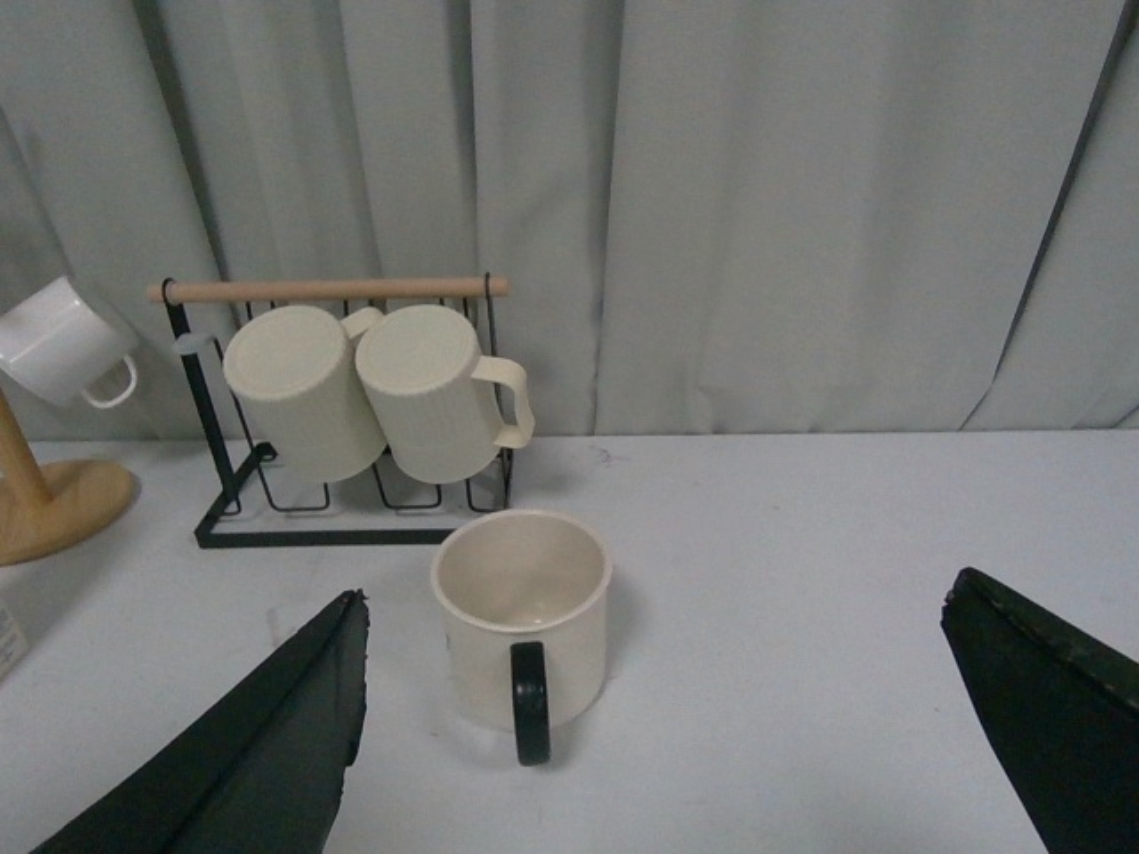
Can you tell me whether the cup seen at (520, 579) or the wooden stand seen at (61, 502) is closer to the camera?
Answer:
The cup.
